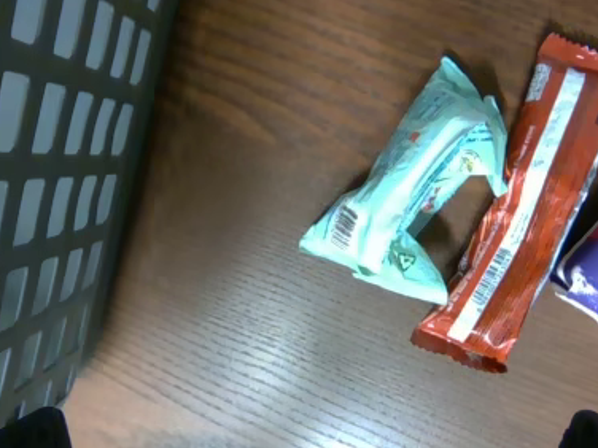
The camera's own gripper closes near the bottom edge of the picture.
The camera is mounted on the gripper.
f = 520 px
Prompt: How long is a straight line from the fingertips to the green packet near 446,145 (cm)? Just the number.
Response: 17.9

Prompt: Operator check: the barcode near 492,278 left or right of TCP?
Response: right

Prompt: Would the gripper still be short of the barcode near 492,278 after advancing 9.3 cm in the direction it points?
Response: Yes

